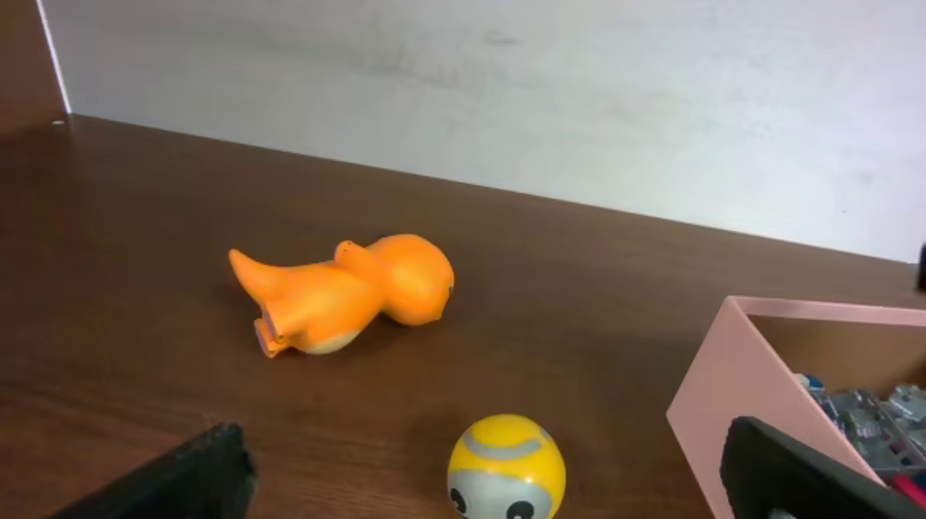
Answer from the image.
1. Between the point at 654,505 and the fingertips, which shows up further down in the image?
The point at 654,505.
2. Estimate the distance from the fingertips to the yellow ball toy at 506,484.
144 mm.
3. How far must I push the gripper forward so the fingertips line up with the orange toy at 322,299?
196 mm.
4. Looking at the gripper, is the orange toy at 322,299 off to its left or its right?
Left.
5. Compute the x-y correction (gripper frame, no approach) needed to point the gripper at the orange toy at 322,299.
104 mm left; 78 mm down.
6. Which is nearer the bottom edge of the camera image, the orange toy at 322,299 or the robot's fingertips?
The robot's fingertips.
